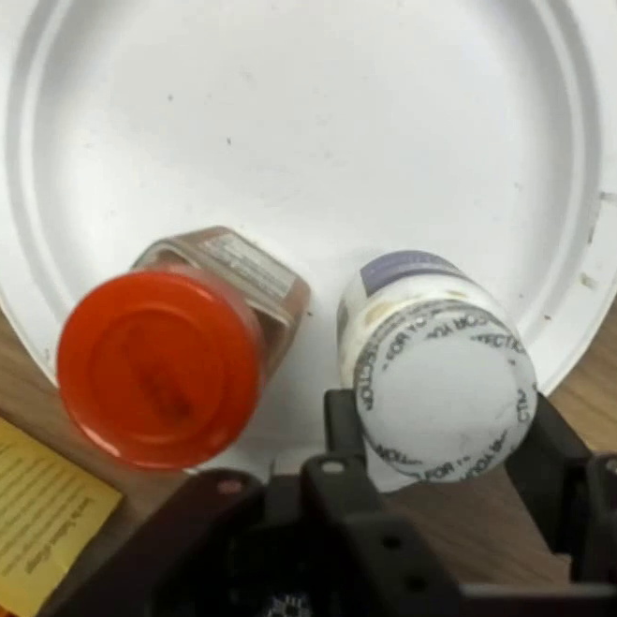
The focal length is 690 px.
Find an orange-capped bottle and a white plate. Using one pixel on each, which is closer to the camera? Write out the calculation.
Orange-capped bottle: pixel (178, 335), depth ≈ 14.1 cm
White plate: pixel (352, 127), depth ≈ 23.3 cm
Comparison: 14.1 < 23.3
Closer: orange-capped bottle
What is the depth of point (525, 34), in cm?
22.2
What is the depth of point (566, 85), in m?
0.216
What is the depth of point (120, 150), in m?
0.240
